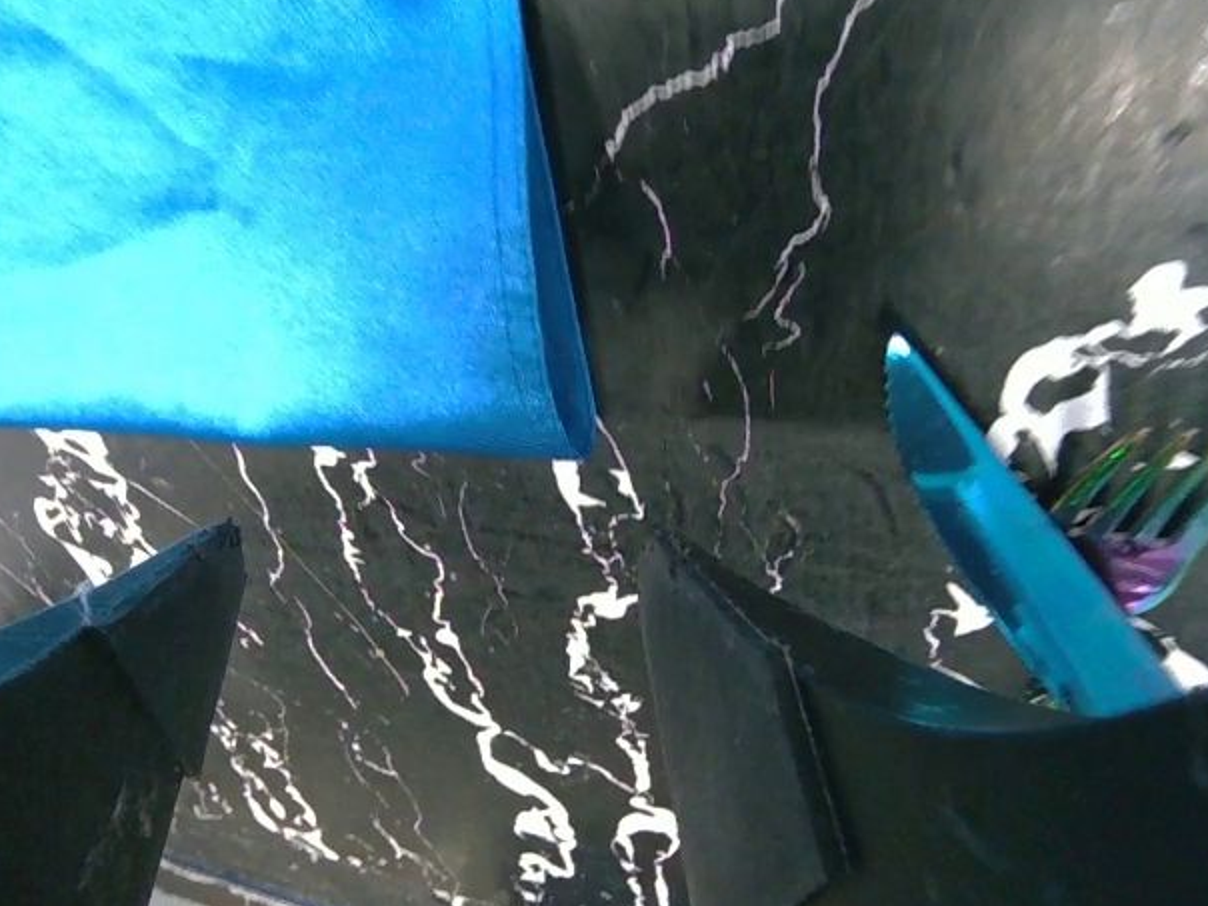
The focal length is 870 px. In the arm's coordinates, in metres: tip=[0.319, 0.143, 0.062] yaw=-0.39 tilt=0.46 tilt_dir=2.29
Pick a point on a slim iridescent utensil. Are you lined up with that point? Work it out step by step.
Slim iridescent utensil: pixel (1141, 543)
Where the gripper would land: (504, 436)
Error right in the picture ≈ 0.113 m
Error up in the picture ≈ 0.000 m
Picture right, in the arm's axes = (cos(yaw), sin(yaw)) = (cos(-0.39), sin(-0.39)) = (0.925, -0.380)
Picture up, in the arm's axes = (-sin(yaw), cos(yaw)) = (0.380, 0.925)
Move = error right × picture right + error up × picture up = 0.113 × (0.925, -0.380) + 0.000 × (0.380, 0.925) = (0.105, -0.043) m
Goal = tip + move = (0.319, 0.143) + (0.105, -0.043) = (0.424, 0.100) m
Length of the move = √(0.105² + (-0.043)²) = 0.113 m
Lined up (within 0.02 m)? 0.113 ≥ 0.02, so no
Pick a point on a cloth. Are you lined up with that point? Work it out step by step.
Cloth: pixel (127, 193)
Where the gripper would land: (504, 436)
Error right in the picture ≈ -0.094 m
Error up in the picture ≈ 0.032 m
Picture right, in the arm's axes = (cos(yaw), sin(yaw)) = (cos(-0.39), sin(-0.39)) = (0.925, -0.380)
Picture up, in the arm's axes = (-sin(yaw), cos(yaw)) = (0.380, 0.925)
Move = error right × picture right + error up × picture up = -0.094 × (0.925, -0.380) + 0.032 × (0.380, 0.925) = (-0.075, 0.065) m
Goal = tip + move = (0.319, 0.143) + (-0.075, 0.065) = (0.244, 0.208) m
Length of the move = √((-0.075)² + 0.065²) = 0.099 m
Lined up (within 0.02 m)? 0.099 ≥ 0.02, so no
